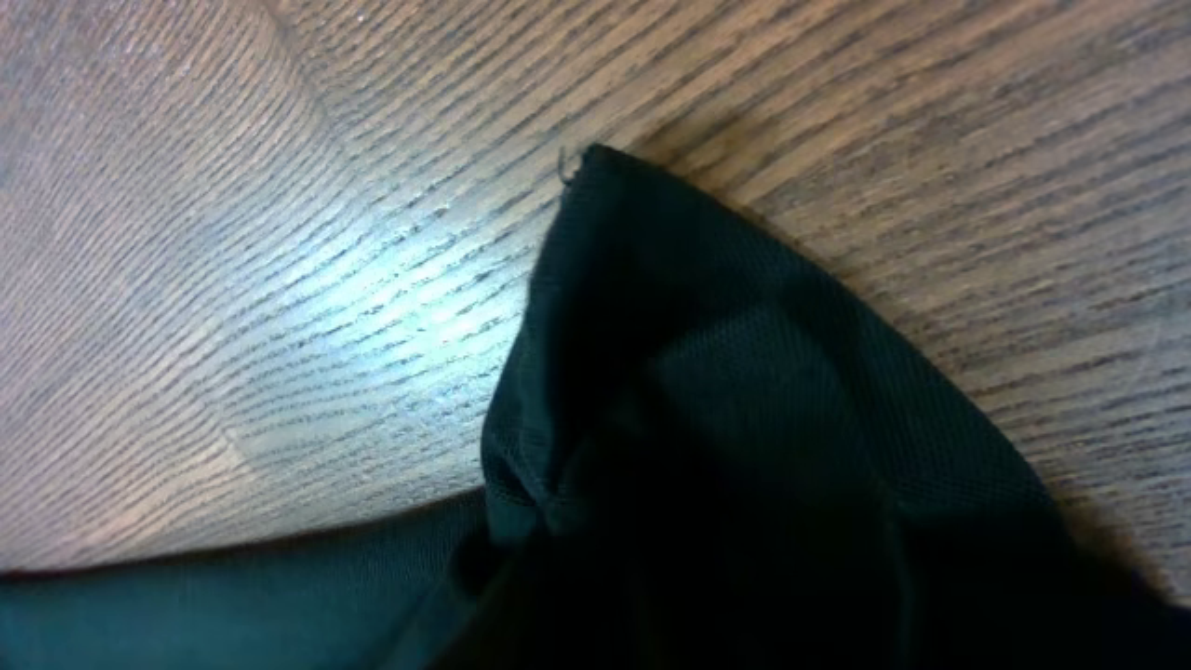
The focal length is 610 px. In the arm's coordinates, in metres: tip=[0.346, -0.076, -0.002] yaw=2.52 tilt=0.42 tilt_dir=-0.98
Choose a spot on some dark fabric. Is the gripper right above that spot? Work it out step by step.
Dark fabric: pixel (767, 509)
Spot straight below the gripper: (612, 519)
Error right in the picture ≈ 0.025 m
Error up in the picture ≈ 0.008 m
Picture right, in the arm's axes = (cos(yaw), sin(yaw)) = (cos(2.52), sin(2.52)) = (-0.813, 0.582)
Picture up, in the arm's axes = (-sin(yaw), cos(yaw)) = (-0.582, -0.813)
Move = error right × picture right + error up × picture up = 0.025 × (-0.813, 0.582) + 0.008 × (-0.582, -0.813) = (-0.025, 0.008) m
Goal = tip + move = (0.346, -0.076) + (-0.025, 0.008) = (0.321, -0.068) m
Distance to move = √((-0.025)² + 0.008²) = 0.026 m
Lined up (within 0.02 m)? 0.026 ≥ 0.02, so no
